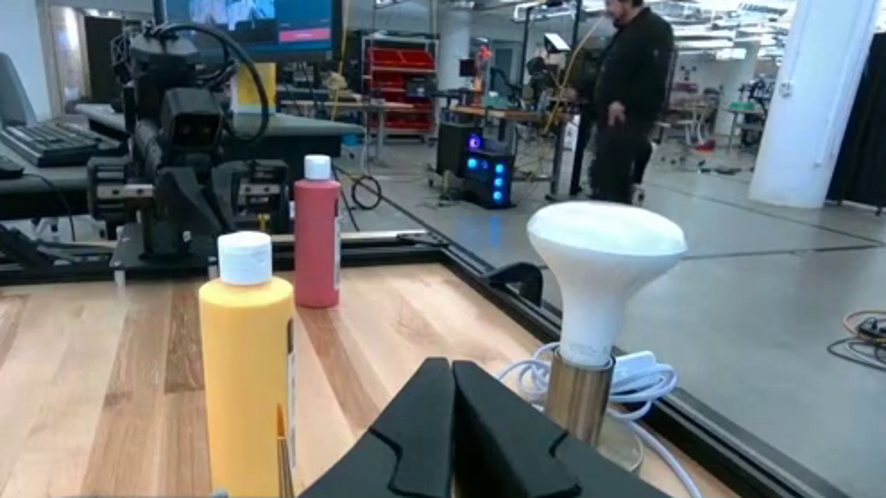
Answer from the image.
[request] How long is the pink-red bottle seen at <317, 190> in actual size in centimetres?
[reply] 16.4
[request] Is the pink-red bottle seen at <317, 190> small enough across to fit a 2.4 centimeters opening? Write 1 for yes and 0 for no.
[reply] 0
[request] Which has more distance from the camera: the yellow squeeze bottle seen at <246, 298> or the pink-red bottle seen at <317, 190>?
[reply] pink-red bottle
